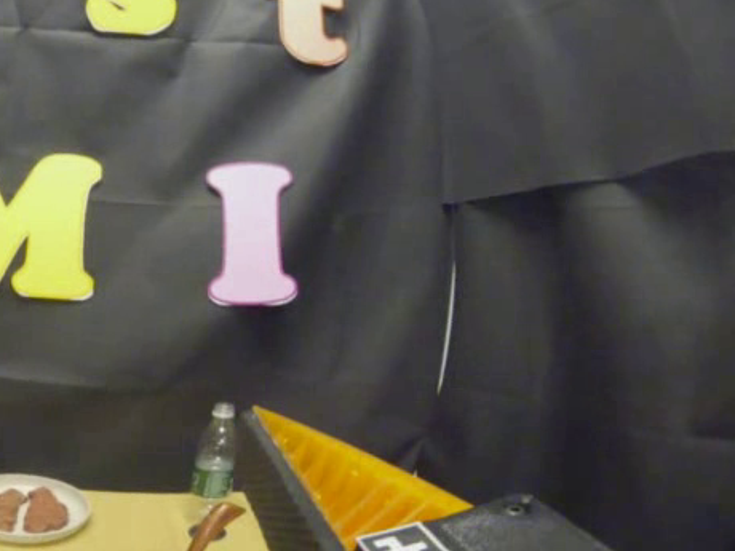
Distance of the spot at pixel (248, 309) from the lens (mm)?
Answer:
930 millimetres
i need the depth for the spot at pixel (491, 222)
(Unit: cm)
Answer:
102.6 centimetres
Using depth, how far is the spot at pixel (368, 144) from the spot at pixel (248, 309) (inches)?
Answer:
18.2 inches
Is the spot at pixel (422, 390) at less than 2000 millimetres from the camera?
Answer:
yes
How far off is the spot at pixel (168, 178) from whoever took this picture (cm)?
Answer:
87.4 centimetres
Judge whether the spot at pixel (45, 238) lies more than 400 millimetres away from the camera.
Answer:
yes
